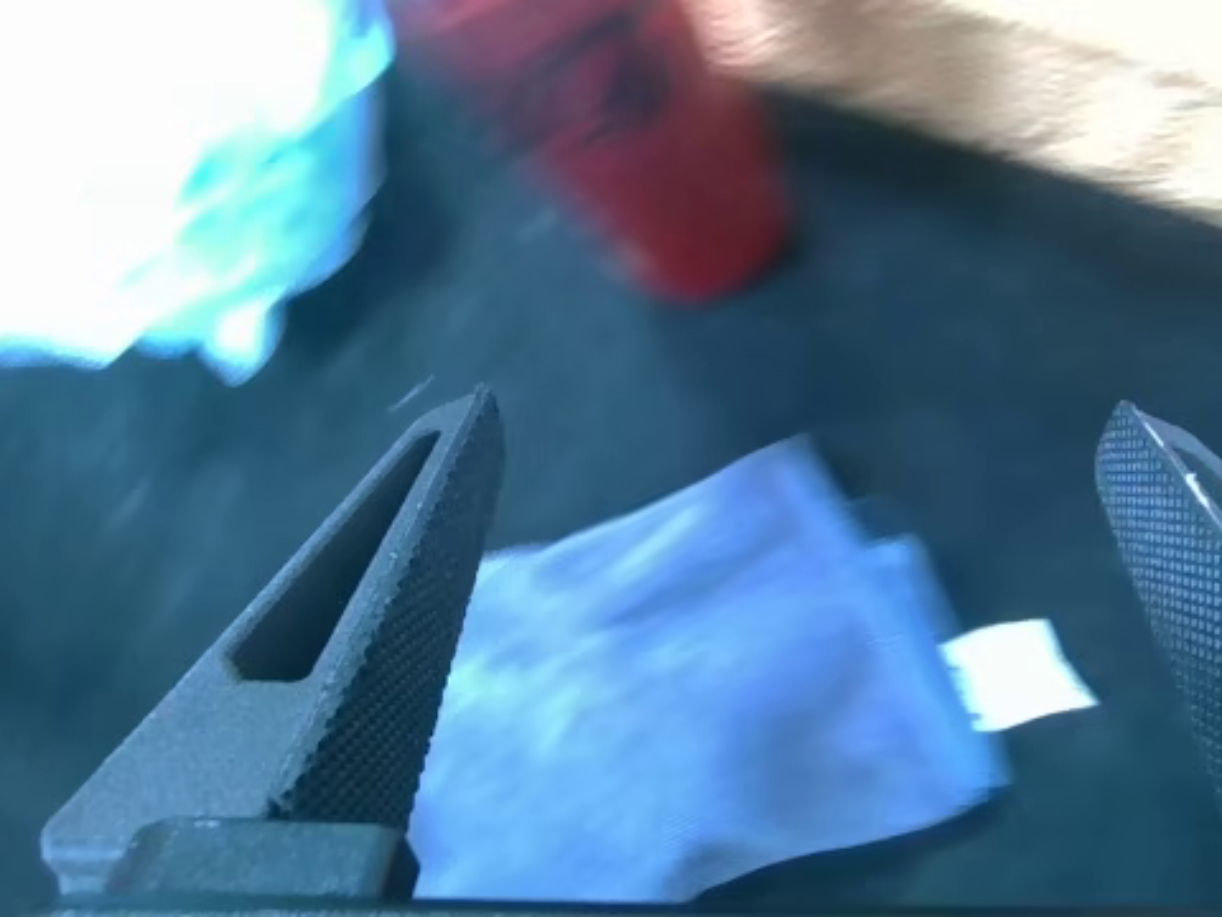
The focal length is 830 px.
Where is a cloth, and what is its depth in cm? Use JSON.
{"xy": [693, 676], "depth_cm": 22.6}
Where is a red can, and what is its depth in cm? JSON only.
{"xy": [627, 154], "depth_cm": 18.0}
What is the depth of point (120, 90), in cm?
21.3
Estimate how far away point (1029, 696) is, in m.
0.22
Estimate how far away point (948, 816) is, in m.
0.20
